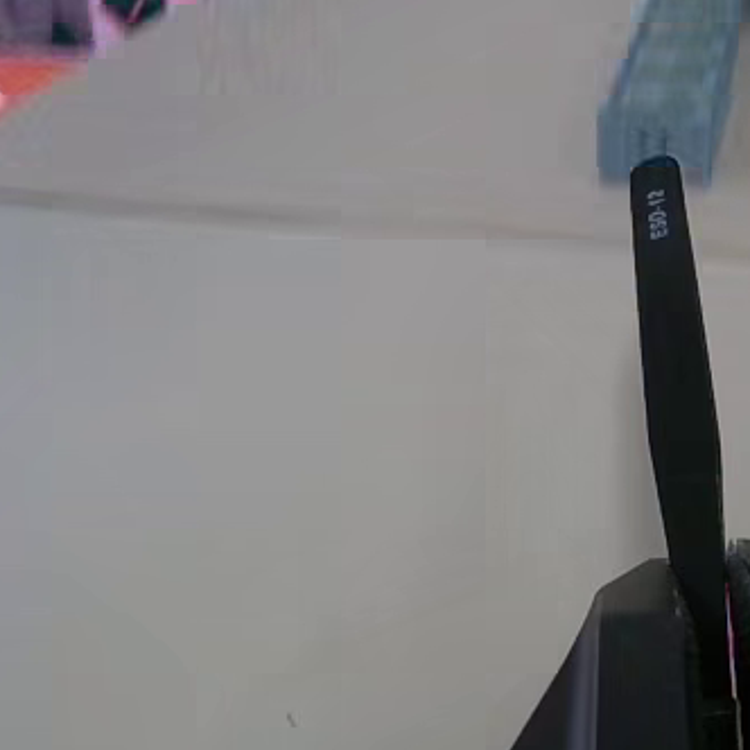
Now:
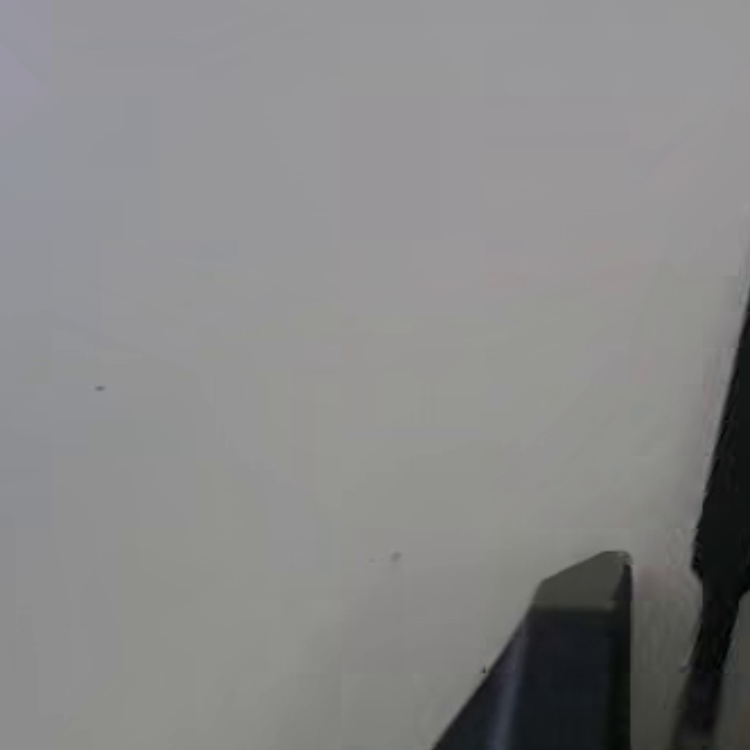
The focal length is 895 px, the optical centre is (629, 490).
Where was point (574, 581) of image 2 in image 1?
on the gripper
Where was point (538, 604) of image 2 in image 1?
on the gripper
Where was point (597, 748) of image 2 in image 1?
on the gripper
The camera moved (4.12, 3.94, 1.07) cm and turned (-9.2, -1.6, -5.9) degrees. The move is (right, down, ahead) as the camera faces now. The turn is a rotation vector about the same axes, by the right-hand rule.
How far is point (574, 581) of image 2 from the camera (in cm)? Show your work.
In image 1: it moves with the camera, so can't triangulate
Depth by eye ~ 8.4 cm
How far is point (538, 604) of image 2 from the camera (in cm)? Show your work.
In image 1: it moves with the camera, so can't triangulate
Depth by eye ~ 7.6 cm
